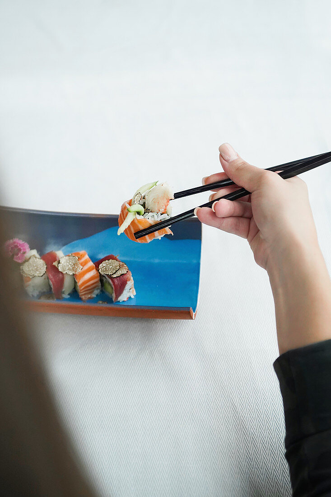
[request] depth of the chopstick at (240, 192)
Give it in cm.
[reply] Roughly 47.8 centimeters from the viewpoint.
[request] what is distance of pixel (180, 329) to the camera
Give it in cm.
[reply] It's 55.4 centimeters away.
[request] Depth reading at pixel (88, 230)? Give it in cm.
[reply] Around 62.4 centimeters.
[request] The chopstick at (240, 192) from pixel (180, 329), distance? Give it in cm.
[reply] roughly 17.1 centimeters
